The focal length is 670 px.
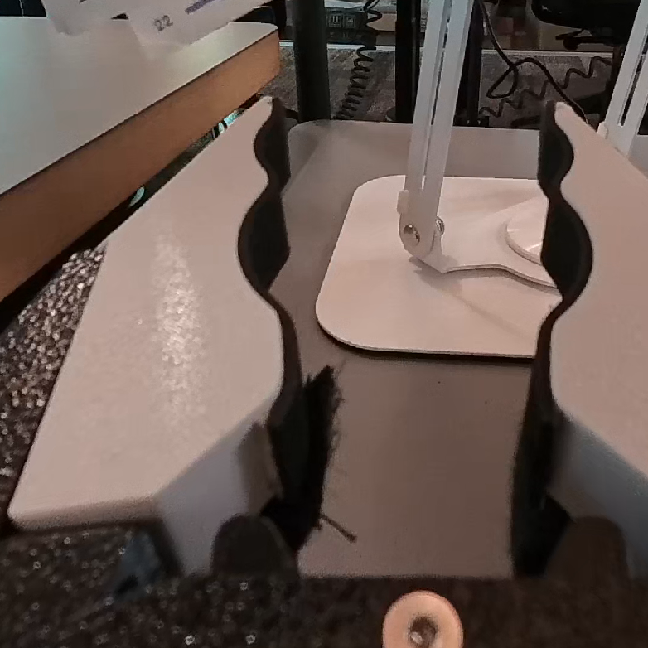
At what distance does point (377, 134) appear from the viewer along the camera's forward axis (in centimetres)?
46.8

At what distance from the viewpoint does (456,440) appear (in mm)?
227

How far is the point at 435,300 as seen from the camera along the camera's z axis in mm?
284

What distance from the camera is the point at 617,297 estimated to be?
82 millimetres

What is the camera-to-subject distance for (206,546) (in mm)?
76

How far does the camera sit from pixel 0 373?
0.273 feet

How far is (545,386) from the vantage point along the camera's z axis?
0.074 m

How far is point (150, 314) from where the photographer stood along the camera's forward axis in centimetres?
8.7

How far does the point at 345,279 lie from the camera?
303 millimetres
